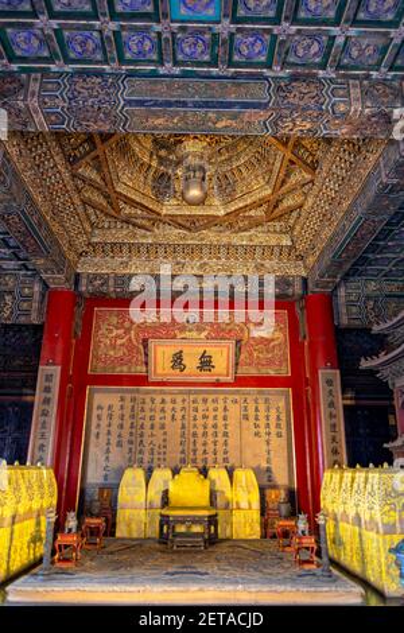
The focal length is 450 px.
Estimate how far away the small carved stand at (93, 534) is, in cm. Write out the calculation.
Edge pixels: (93, 516), (93, 548)
True size ≈ 36.3 cm
Apparent size = 548 − 516 = 32 px
Distance = focal length × true size ÷ apparent size = 450 × 36.3 ÷ 32 = 510.5 cm
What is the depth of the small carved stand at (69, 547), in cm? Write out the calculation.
Edge pixels: (67, 532), (67, 565)
True size ≈ 29.9 cm
Apparent size = 565 − 532 = 33 px
Distance = focal length × true size ÷ apparent size = 450 × 29.9 ÷ 33 = 407.7 cm
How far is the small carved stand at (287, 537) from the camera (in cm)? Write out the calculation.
Edge pixels: (287, 519), (287, 551)
True size ≈ 36.1 cm
Apparent size = 551 − 519 = 32 px
Distance = focal length × true size ÷ apparent size = 450 × 36.1 ÷ 32 = 507.7 cm
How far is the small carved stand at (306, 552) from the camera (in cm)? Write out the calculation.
Edge pixels: (306, 535), (306, 568)
True size ≈ 30.5 cm
Apparent size = 568 − 535 = 33 px
Distance = focal length × true size ÷ apparent size = 450 × 30.5 ÷ 33 = 415.9 cm
